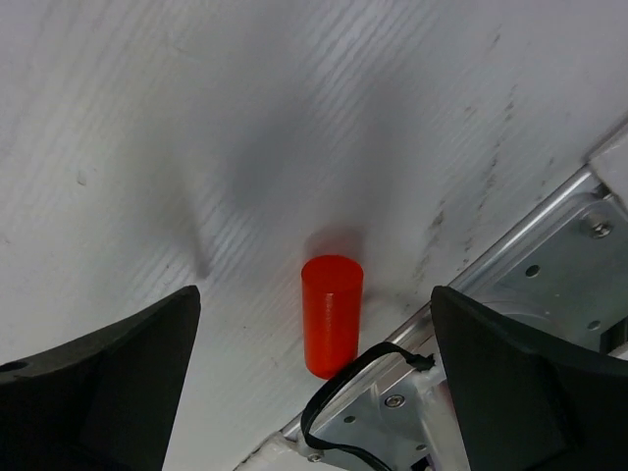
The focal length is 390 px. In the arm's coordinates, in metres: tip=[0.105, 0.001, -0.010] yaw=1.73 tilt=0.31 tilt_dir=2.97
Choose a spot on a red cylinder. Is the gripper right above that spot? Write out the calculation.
Red cylinder: pixel (332, 279)
Spot straight below the gripper: (318, 288)
Gap right in the picture: about 0.004 m
Gap up in the picture: about 0.011 m
Picture right, in the arm's axes = (cos(yaw), sin(yaw)) = (cos(1.73), sin(1.73)) = (-0.159, 0.987)
Picture up, in the arm's axes = (-sin(yaw), cos(yaw)) = (-0.987, -0.159)
Move = gap right * picture right + gap up * picture up = 0.004 * (-0.159, 0.987) + 0.011 * (-0.987, -0.159) = (-0.011, 0.002) m
Target = tip + move = (0.105, 0.001) + (-0.011, 0.002) = (0.094, 0.003) m
Length of the move = sqrt((-0.011)^2 + 0.002^2) = 0.011 m
Lined up (within 0.02 m)? 0.011 < 0.02, so yes
